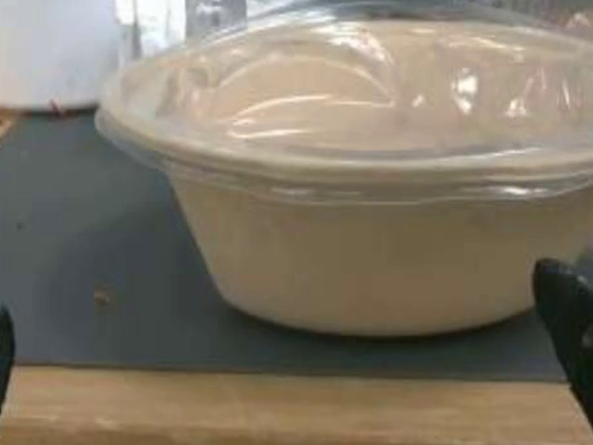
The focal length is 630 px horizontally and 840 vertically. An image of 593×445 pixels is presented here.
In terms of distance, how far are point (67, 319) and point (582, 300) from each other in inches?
7.33

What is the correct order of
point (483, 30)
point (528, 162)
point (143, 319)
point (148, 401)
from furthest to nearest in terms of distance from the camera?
point (483, 30) → point (143, 319) → point (148, 401) → point (528, 162)

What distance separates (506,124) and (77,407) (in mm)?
186

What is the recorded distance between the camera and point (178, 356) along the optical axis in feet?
0.721

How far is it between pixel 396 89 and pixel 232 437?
14.2cm

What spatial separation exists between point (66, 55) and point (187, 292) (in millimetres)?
225

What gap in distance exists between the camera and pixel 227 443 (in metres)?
0.192

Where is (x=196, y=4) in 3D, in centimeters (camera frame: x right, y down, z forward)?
(-5.7, -9.2, 35.1)

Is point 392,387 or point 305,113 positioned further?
point 305,113

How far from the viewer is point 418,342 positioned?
230mm

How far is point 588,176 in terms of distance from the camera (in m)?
0.178

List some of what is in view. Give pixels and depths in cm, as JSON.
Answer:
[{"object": "plate", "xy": [398, 167], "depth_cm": 16.9}]

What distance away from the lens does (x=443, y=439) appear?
0.638 ft

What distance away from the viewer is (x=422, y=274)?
20.3cm

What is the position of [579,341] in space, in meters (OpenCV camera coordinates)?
(0.046, 0.015, 0.109)

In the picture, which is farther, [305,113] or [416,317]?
[305,113]

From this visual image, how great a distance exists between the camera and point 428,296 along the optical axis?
210mm

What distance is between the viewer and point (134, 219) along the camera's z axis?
1.004ft
